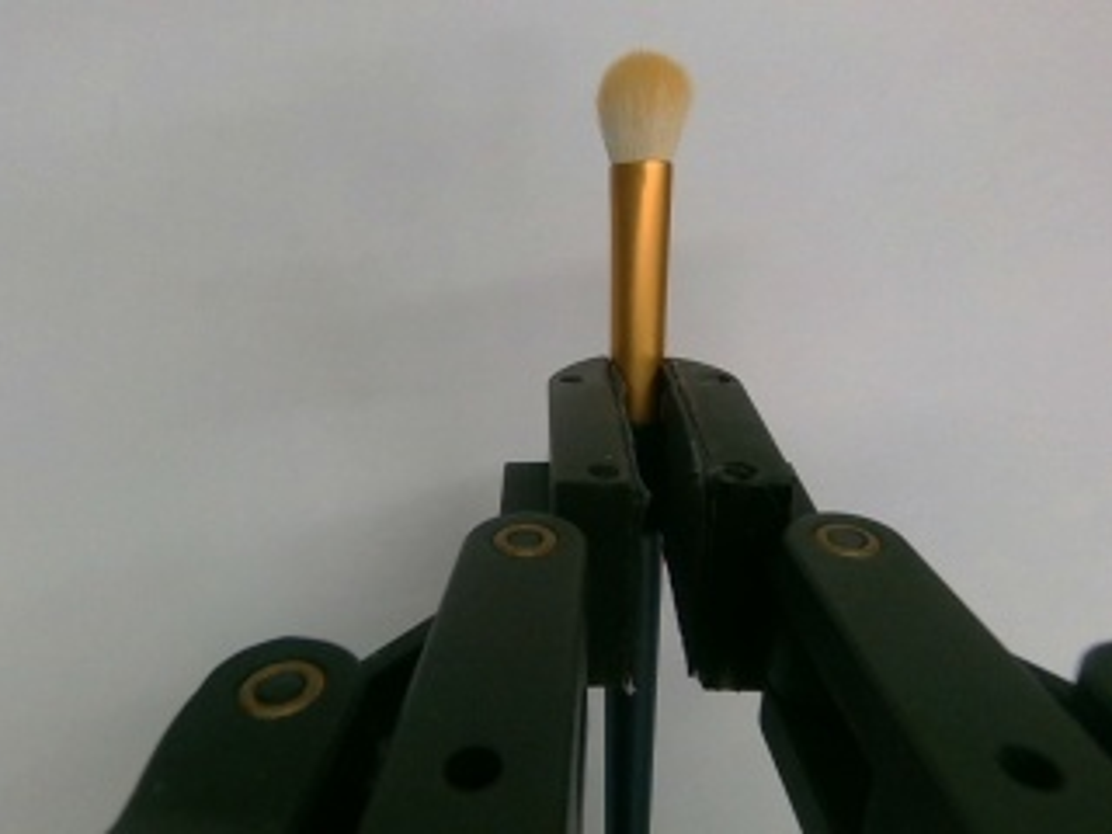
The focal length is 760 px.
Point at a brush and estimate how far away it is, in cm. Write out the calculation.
Pixel: (648, 81)
Edge pixels: (644, 53), (644, 422)
Size in pixels = 422 - 53 = 369 px
Actual size ≈ 5.1 cm
Depth = focal length × actual size / size in pixels = 760 × 5.1 / 369 = 10.5 cm
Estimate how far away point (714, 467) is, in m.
0.082
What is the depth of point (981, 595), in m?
0.161
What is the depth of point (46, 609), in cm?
13.2
